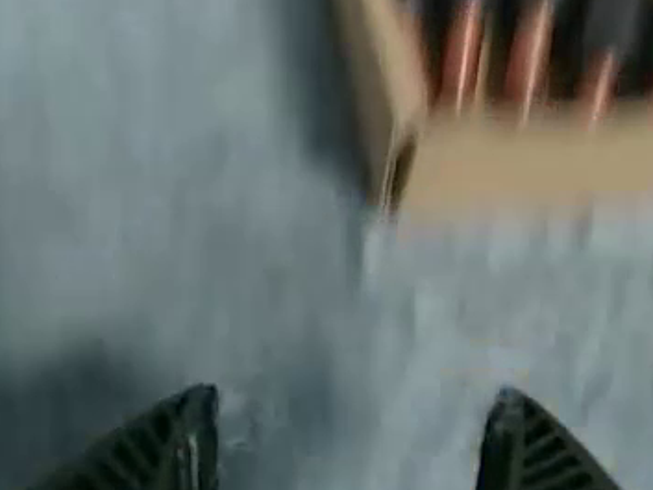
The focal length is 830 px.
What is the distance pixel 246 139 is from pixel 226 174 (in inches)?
0.48

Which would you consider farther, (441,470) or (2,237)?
(2,237)

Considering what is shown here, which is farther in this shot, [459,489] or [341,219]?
[341,219]

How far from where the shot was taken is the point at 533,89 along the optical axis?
0.720 ft

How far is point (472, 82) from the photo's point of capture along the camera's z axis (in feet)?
0.706

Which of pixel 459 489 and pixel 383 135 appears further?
pixel 383 135

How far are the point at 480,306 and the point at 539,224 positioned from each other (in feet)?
0.092

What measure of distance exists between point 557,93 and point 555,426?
132 millimetres

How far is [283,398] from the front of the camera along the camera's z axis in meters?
0.172

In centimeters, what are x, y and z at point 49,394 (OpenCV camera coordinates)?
(-5.7, 3.1, 16.9)

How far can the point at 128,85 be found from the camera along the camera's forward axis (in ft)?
0.706

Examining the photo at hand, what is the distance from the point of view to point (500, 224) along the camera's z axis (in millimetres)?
200

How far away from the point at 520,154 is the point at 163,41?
0.333ft

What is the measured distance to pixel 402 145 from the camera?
0.600 ft

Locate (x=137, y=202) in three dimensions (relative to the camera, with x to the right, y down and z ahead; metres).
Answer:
(-0.045, -0.010, 0.196)

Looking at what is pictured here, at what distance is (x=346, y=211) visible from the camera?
19.8cm

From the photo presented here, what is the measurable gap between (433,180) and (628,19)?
0.070m

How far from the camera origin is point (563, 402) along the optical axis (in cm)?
17.7

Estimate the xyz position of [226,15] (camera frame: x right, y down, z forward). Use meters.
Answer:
(-0.028, -0.064, 0.231)

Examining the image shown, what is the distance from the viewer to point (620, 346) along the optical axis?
0.185m

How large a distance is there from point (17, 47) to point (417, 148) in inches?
4.47
